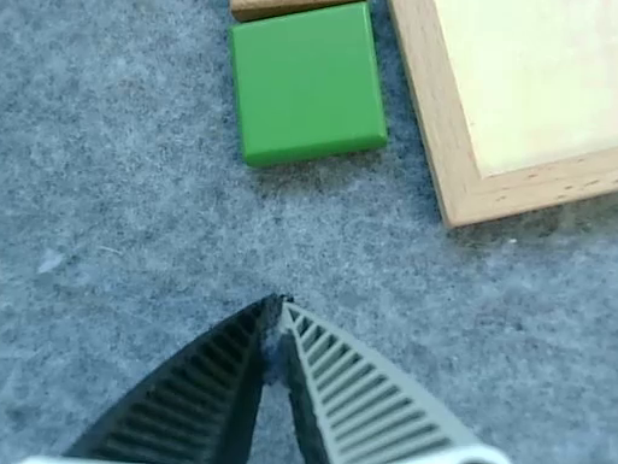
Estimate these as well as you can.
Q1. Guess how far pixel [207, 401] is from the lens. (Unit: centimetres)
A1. 9.5

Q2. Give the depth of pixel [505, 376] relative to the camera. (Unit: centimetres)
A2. 12.5

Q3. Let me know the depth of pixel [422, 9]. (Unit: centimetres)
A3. 12.7

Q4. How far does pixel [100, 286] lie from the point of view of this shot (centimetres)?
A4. 14.0

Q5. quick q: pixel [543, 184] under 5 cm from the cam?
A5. No.

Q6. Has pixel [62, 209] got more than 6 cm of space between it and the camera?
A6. Yes.

